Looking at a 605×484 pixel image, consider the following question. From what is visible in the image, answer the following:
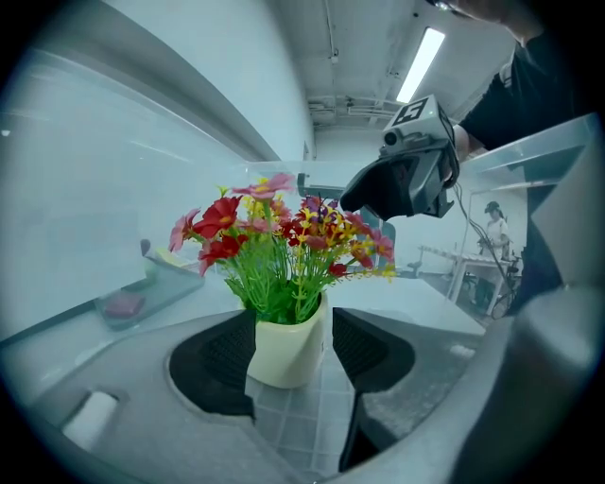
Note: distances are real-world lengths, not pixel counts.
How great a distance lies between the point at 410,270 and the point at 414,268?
0.066ft

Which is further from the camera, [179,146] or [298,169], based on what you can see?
[179,146]

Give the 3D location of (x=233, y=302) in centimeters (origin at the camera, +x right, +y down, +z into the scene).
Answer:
(-13.8, 13.5, 27.1)

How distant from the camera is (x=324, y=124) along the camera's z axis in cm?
257.3

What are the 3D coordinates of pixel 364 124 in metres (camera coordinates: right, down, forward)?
(1.412, -2.458, 2.433)

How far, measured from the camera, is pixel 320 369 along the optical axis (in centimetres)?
14.3

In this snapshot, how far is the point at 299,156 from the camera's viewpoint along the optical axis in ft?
5.967

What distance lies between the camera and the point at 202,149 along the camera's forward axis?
0.572 meters

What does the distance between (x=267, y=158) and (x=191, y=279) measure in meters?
1.233

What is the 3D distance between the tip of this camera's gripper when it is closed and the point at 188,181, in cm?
74.5

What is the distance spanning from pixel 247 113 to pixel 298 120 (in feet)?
4.198

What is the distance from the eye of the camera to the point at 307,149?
2.285 m

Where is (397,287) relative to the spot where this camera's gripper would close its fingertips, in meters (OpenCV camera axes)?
(0.300, 0.102, 0.271)

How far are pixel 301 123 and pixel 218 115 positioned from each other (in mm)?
1563

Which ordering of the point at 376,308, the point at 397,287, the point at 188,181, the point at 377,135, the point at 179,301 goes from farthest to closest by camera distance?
1. the point at 377,135
2. the point at 188,181
3. the point at 397,287
4. the point at 376,308
5. the point at 179,301

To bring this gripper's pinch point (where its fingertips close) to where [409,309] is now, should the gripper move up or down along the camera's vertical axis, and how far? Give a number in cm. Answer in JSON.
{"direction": "down", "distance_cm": 11.6}

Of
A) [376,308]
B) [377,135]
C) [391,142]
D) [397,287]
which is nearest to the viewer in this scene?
[391,142]

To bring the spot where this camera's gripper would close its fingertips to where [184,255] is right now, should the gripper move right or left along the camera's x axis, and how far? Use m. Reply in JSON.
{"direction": "left", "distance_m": 0.455}

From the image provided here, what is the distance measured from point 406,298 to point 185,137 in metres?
1.013

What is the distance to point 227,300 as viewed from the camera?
0.276 m

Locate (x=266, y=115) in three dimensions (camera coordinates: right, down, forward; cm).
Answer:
(-23.7, -89.4, 83.9)

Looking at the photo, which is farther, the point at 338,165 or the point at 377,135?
the point at 377,135

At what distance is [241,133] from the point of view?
2.604 ft

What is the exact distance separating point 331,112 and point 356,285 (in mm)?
3140

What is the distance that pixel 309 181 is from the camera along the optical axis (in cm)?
28.9

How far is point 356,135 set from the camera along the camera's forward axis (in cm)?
255.8

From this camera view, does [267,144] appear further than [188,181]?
Yes
